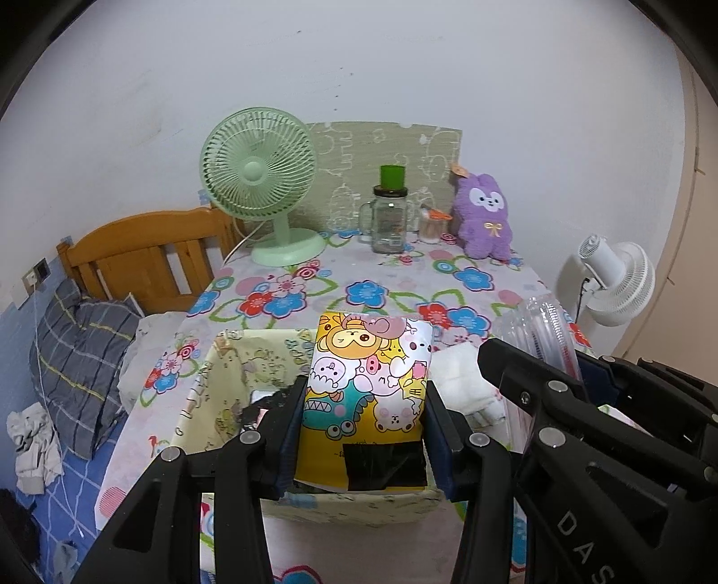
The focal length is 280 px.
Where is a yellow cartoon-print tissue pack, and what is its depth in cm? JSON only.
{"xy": [366, 387], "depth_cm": 10.2}
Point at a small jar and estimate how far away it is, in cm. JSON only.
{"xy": [431, 225], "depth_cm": 60.5}
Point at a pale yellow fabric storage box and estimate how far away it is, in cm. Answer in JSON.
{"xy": [216, 395], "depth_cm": 21.8}
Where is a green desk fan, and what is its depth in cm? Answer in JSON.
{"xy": [260, 180], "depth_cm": 40.0}
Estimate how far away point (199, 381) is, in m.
0.199
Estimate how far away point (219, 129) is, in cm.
34.1
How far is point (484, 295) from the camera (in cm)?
46.7
